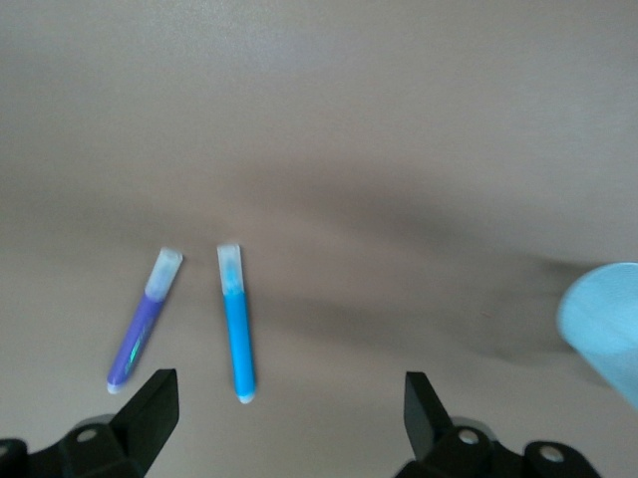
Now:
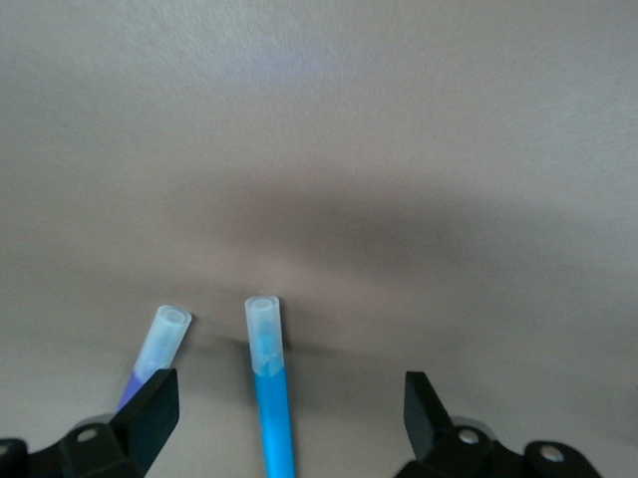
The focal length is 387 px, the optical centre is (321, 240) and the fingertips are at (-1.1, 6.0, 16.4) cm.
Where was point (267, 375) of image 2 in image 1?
[232, 295]
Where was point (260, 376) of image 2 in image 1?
[227, 296]
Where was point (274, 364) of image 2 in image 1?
[236, 289]
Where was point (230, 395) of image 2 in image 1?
[211, 308]
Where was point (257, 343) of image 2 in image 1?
[224, 275]
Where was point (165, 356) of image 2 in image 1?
[165, 281]
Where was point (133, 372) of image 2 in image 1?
[144, 293]
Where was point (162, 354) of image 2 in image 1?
[163, 280]
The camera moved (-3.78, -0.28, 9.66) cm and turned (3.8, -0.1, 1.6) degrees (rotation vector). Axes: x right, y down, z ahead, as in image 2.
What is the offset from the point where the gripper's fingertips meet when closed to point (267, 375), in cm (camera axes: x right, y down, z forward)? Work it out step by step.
Match in image 1: (232, 295)
Lens distortion: small
Without the rotation = (232, 295) rotated by (-3.8, 0.1, -1.6) degrees = (234, 324)
Shift in y = 324 - 375 = -51 px
Pixels from centre = 324 - 240 = 84 px
Depth = (focal length * move down - pixels from centre * move ahead) / shift = (387 * (-0.28) - 84 * 9.66) / (-51) = (-108.36 - 811.44) / (-51) = -919.8 / (-51) = 18.0 cm
Right of the camera = (x - centre x) * depth / focal length = (267 - 321) * 18.0 / 387 = -2.5 cm
Down from the camera = (y - centre y) * depth / focal length = (375 - 240) * 18.0 / 387 = 6.3 cm
Offset = (right, down, depth) - fingertips = (-2.5, 6.3, 18.0) - (-1.1, 6.0, 16.4) = (-1.4, 0.3, 1.6) cm
Between the fingers? no
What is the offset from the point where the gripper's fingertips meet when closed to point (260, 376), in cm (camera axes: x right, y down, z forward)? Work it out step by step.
Match in image 1: (227, 296)
Lens distortion: small
Without the rotation = (227, 296) rotated by (-3.8, 0.1, -1.6) degrees = (229, 325)
Shift in y = 325 - 376 = -51 px
Pixels from centre = 325 - 240 = 85 px
Depth = (focal length * move down - pixels from centre * move ahead) / shift = (387 * (-0.28) - 85 * 9.66) / (-51) = (-108.36 - 821.1) / (-51) = -929.46 / (-51) = 18.2 cm
Right of the camera = (x - centre x) * depth / focal length = (260 - 321) * 18.2 / 387 = -2.9 cm
Down from the camera = (y - centre y) * depth / focal length = (376 - 240) * 18.2 / 387 = 6.4 cm
Offset = (right, down, depth) - fingertips = (-2.9, 6.4, 18.2) - (-1.1, 6.0, 16.4) = (-1.8, 0.4, 1.8) cm
Between the fingers? no
